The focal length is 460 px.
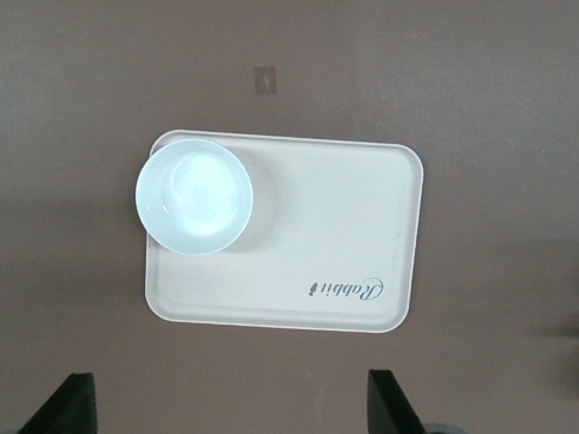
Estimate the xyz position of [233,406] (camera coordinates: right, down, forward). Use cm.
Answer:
(-6.8, 23.0, 56.1)

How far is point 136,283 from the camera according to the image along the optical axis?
0.529 meters

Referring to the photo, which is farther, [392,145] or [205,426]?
[205,426]

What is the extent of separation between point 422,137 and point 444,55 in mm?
92

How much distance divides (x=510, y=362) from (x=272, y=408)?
0.295m

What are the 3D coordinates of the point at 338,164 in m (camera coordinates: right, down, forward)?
(0.054, -0.059, 0.523)

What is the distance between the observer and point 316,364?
22.05 inches

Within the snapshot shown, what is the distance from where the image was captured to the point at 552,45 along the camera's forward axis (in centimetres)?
52.2

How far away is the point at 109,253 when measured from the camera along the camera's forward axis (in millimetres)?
521

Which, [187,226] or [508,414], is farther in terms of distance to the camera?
[508,414]

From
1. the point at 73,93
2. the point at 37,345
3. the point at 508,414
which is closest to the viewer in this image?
the point at 73,93

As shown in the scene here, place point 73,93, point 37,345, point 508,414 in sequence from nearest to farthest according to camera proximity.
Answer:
point 73,93 → point 37,345 → point 508,414

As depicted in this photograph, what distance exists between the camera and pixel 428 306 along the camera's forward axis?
559mm

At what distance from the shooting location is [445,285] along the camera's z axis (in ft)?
1.826

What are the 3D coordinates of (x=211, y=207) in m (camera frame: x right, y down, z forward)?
(-0.087, -0.011, 0.504)

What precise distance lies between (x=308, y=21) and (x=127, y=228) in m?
0.307

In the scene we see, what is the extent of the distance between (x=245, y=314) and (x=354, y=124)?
0.829 feet

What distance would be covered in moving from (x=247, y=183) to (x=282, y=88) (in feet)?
0.388

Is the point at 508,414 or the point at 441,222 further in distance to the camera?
the point at 508,414

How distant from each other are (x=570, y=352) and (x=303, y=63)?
1.551 feet

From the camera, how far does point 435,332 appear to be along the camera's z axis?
565 mm

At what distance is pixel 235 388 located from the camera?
0.557 meters

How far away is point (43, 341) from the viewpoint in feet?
1.743
